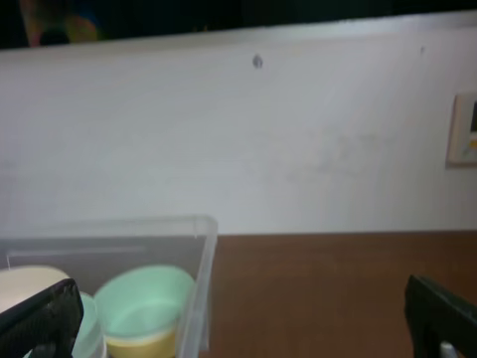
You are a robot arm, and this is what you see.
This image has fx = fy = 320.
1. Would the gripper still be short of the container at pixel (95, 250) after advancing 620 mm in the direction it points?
No
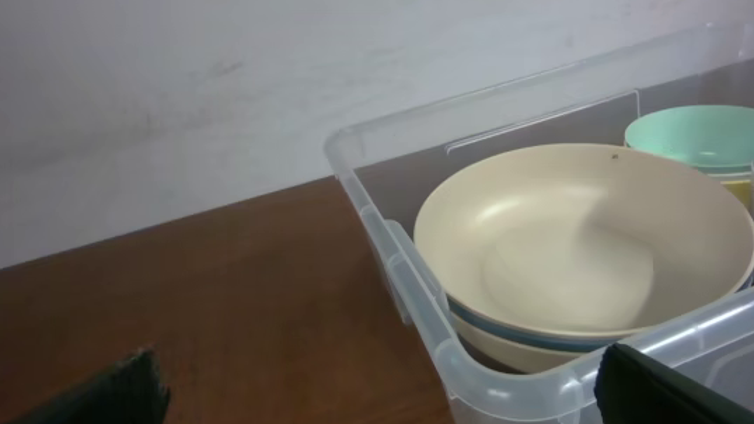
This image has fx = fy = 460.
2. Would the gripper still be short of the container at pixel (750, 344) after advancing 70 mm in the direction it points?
No
